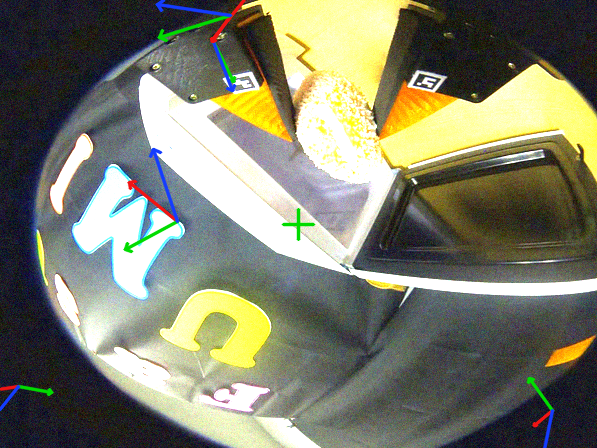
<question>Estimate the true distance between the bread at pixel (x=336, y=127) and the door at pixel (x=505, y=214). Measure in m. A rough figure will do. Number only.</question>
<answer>0.19</answer>
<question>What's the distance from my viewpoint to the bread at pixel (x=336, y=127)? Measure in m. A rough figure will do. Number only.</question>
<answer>0.11</answer>
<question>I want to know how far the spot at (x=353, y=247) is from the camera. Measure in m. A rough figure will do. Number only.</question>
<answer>0.28</answer>
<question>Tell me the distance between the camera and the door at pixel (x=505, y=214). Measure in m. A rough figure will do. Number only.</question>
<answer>0.12</answer>
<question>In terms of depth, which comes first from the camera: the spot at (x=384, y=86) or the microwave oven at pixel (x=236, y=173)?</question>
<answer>spot at (x=384, y=86)</answer>
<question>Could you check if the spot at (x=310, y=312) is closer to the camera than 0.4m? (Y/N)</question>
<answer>N</answer>
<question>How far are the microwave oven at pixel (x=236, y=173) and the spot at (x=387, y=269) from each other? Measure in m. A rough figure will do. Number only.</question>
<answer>0.20</answer>
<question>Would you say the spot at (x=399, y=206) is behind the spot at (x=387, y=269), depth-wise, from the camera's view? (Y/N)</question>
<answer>Y</answer>
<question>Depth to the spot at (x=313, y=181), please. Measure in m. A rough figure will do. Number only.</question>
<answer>0.45</answer>
